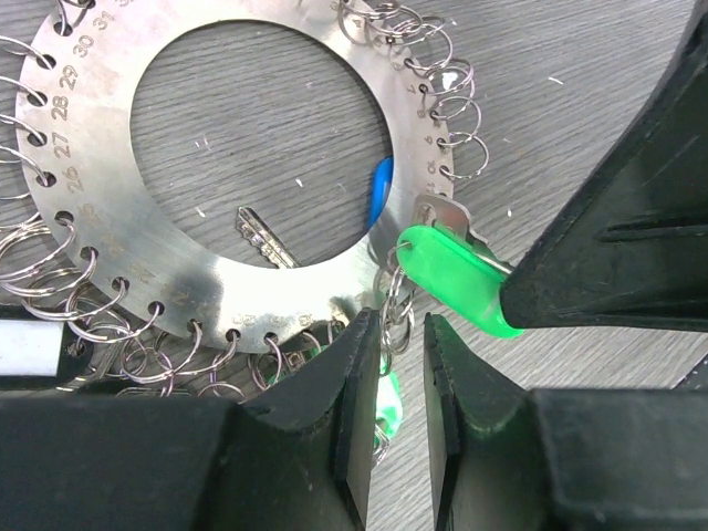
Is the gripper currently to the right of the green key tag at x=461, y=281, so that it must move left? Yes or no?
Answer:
No.
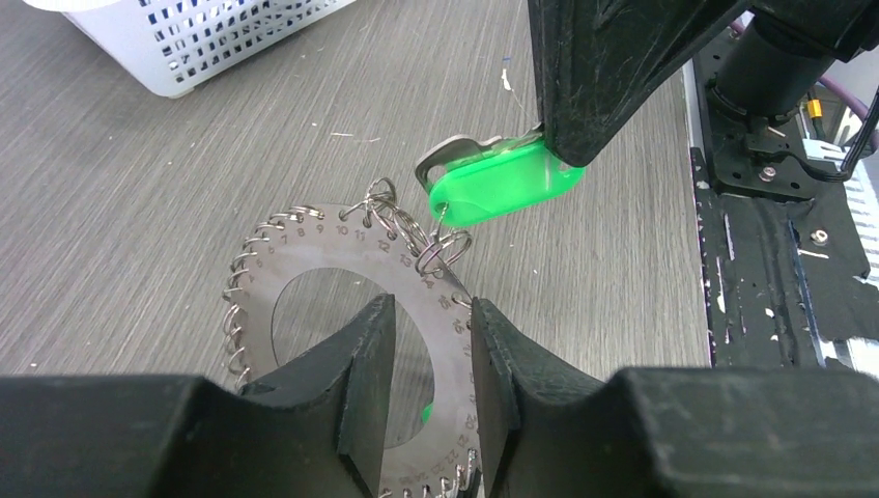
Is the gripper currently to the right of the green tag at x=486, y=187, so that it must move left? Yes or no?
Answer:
No.
